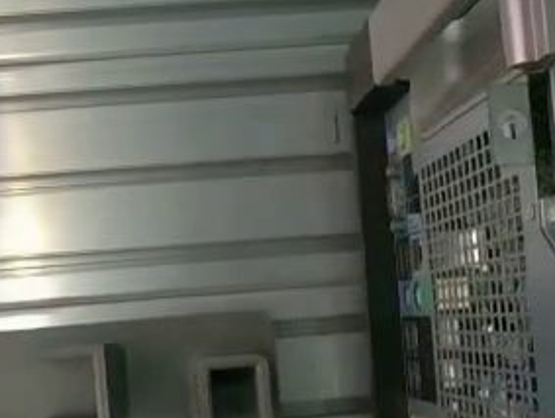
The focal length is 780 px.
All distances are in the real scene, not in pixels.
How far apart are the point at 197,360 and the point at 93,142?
0.116 m

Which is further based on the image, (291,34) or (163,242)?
(291,34)

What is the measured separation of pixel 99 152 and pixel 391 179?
0.451 ft

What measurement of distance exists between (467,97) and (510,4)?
0.159ft

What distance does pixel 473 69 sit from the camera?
0.905 feet

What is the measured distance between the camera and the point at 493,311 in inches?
10.63

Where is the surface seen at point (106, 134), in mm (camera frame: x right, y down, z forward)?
(-83, -36, 374)

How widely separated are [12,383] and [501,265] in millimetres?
219

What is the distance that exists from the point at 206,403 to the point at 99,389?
46mm

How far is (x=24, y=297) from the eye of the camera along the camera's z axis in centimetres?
35.8

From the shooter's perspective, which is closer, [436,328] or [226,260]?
[436,328]

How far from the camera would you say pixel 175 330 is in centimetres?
36.0

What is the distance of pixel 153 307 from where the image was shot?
0.367m

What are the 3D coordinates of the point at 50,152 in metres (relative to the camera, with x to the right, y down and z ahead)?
(-0.110, -0.028, 0.369)

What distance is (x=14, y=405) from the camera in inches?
13.48

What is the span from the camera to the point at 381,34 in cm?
32.5

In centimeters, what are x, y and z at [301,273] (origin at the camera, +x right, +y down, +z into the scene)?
(1.1, 3.2, 37.9)

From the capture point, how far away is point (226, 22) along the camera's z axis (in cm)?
39.1

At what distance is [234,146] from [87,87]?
77mm

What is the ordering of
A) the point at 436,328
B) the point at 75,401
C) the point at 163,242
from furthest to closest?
the point at 163,242, the point at 75,401, the point at 436,328

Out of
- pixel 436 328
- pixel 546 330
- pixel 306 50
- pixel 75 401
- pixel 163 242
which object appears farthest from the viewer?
pixel 306 50

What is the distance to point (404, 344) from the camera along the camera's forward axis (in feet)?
1.179

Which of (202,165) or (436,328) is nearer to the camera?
(436,328)
